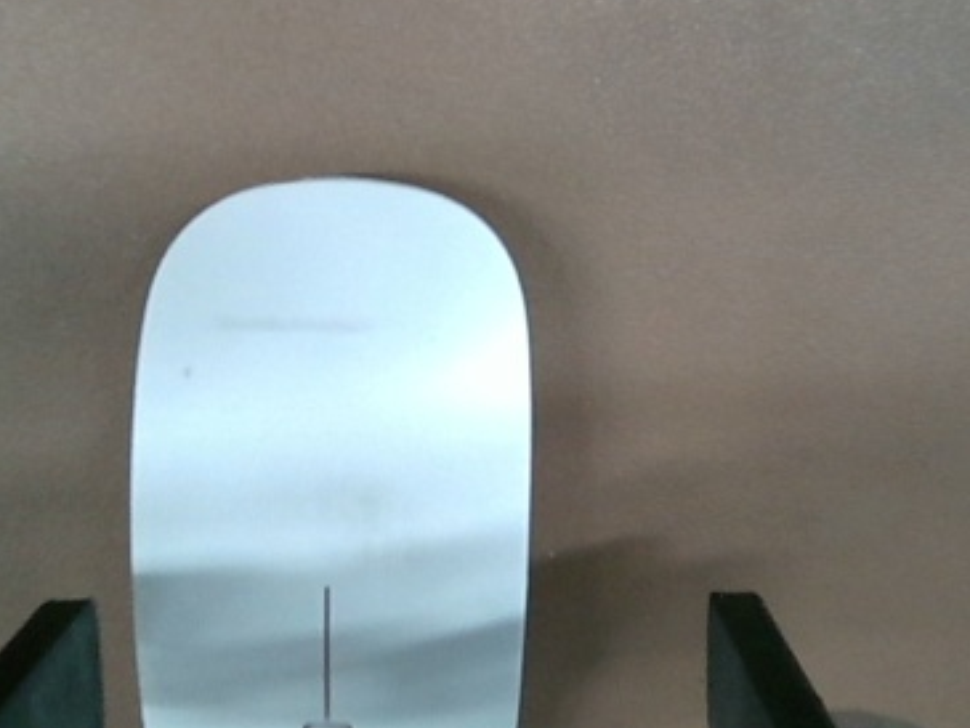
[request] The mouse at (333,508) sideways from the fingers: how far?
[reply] Probably 10 mm to the left.
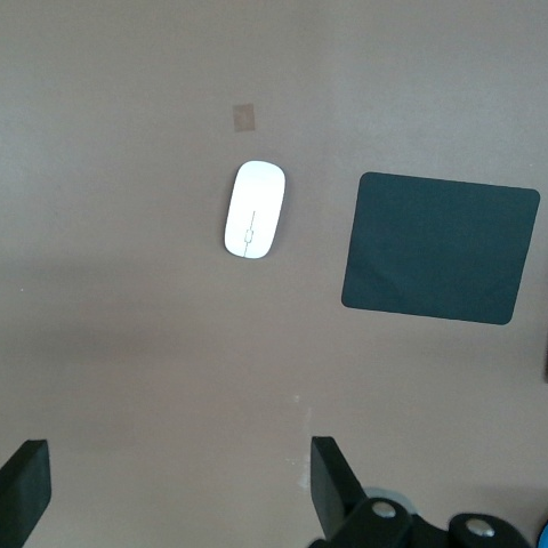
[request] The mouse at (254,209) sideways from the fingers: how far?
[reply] Probably 60 mm to the right.
